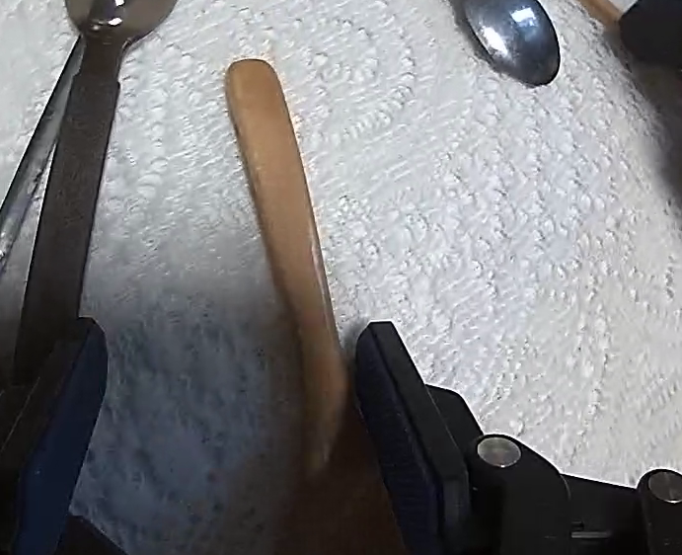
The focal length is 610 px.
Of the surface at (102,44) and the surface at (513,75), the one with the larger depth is the surface at (513,75).
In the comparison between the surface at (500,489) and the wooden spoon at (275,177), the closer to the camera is the surface at (500,489).
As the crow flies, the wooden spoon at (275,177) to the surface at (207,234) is 2.0cm.
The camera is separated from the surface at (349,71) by 15.1cm.
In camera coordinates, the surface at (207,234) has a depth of 13.3cm.
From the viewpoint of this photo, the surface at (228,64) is 14.5cm away.
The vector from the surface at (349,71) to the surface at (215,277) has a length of 6.4cm.
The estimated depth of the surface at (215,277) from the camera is 13.0cm.
